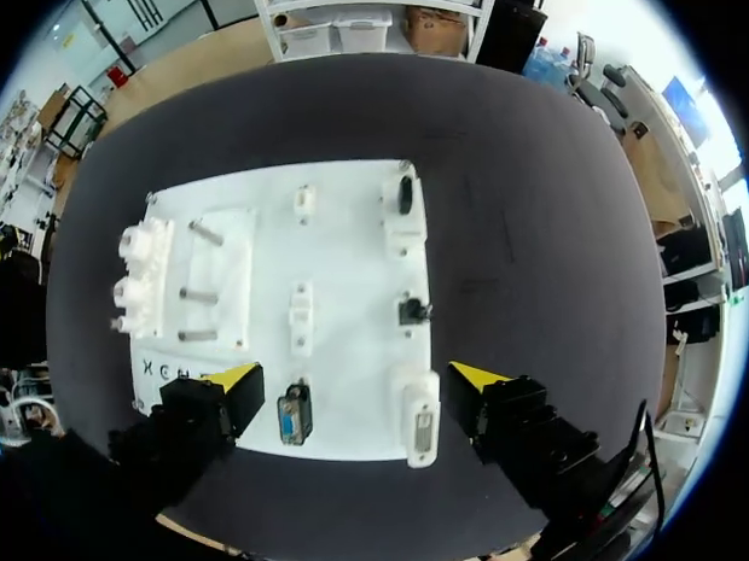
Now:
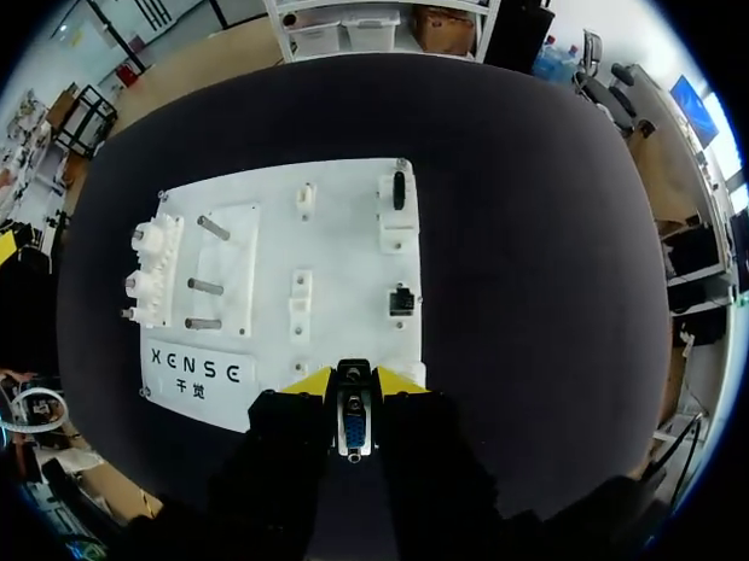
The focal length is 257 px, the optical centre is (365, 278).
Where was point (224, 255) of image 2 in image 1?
[217, 262]
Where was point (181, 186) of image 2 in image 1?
[171, 188]
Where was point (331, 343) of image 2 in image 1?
[336, 354]
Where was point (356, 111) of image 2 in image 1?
[355, 111]
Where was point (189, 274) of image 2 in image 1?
[180, 282]
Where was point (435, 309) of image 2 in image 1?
[443, 317]
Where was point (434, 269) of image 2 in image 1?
[439, 275]
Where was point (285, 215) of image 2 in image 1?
[282, 219]
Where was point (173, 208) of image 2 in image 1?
[162, 211]
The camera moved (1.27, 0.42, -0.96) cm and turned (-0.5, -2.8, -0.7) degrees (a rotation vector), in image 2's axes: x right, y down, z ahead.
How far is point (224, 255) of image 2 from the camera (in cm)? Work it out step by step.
In image 1: (217, 262)
Lens distortion: too large to triangulate
Estimated depth ≈ 20.7 cm
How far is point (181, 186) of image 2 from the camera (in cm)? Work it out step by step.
In image 1: (171, 188)
Lens distortion: too large to triangulate
Estimated depth ≈ 24.0 cm
